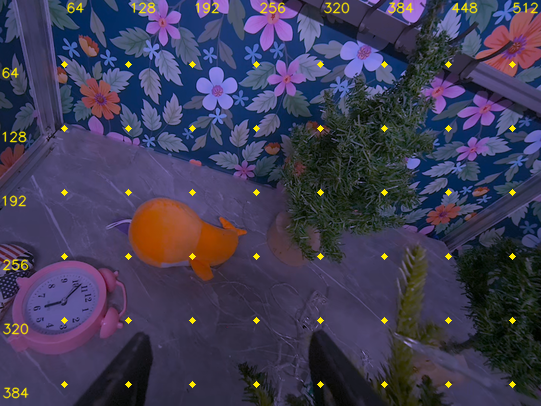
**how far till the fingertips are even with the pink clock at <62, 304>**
17.8 centimetres

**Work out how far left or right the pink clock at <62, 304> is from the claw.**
22.4 centimetres left

